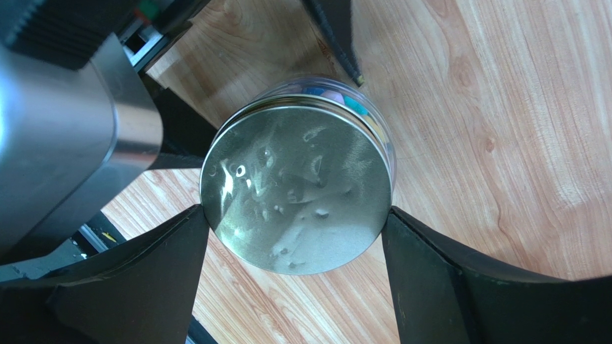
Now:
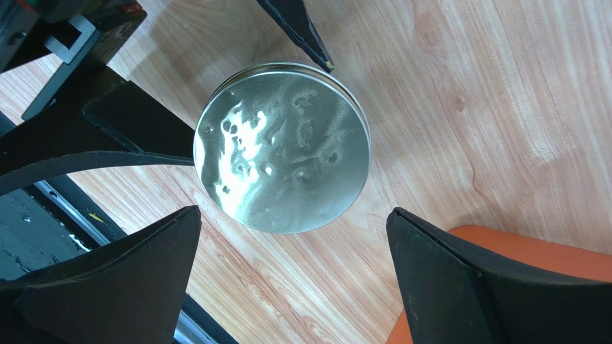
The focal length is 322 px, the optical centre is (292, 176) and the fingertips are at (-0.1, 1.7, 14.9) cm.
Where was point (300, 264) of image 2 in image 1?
[316, 295]
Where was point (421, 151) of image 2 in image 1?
[448, 189]
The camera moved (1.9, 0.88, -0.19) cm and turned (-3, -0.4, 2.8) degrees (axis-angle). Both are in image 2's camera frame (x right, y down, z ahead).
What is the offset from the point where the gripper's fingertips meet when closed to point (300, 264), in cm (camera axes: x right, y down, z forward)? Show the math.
Match in image 1: (316, 295)
Lens distortion: small
Without the rotation = (316, 295) rotated by (3, 0.4, -2.8) degrees = (323, 275)
Parallax in x = 323 - 300 = 23 px
Pixels from centre = 323 - 292 = 31 px
Depth = (focal length * move right - pixels from centre * move ahead) / parallax = (322 * 1.9 - 31 * (-0.19)) / 23 = (611.8 - (-5.89)) / 23 = 617.69 / 23 = 26.9 cm
Right of the camera = (x - centre x) * depth / focal length = (300 - 292) * 26.9 / 322 = 0.7 cm
Down from the camera = (y - centre y) * depth / focal length = (264 - 176) * 26.9 / 322 = 7.4 cm
Offset = (right, down, depth) - fingertips = (0.7, 7.4, 26.9) - (-0.1, 1.7, 14.9) = (0.8, 5.7, 12.0) cm
If I closed now, would that point be between the fingertips? no
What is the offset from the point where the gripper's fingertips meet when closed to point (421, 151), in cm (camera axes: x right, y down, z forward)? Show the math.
Match in image 1: (448, 189)
Lens distortion: small
Without the rotation = (448, 189) rotated by (3, 0.4, -2.8) degrees = (451, 164)
Parallax in x = 451 - 421 = 30 px
Pixels from centre = 451 - 292 = 159 px
Depth = (focal length * move right - pixels from centre * move ahead) / parallax = (322 * 1.9 - 159 * (-0.19)) / 30 = (611.8 - (-30.21)) / 30 = 642.01 / 30 = 21.4 cm
Right of the camera = (x - centre x) * depth / focal length = (421 - 292) * 21.4 / 322 = 8.6 cm
Down from the camera = (y - centre y) * depth / focal length = (151 - 176) * 21.4 / 322 = -1.7 cm
Offset = (right, down, depth) - fingertips = (8.6, -1.7, 21.4) - (-0.1, 1.7, 14.9) = (8.7, -3.4, 6.5) cm
If I closed now, would that point be between the fingertips? no
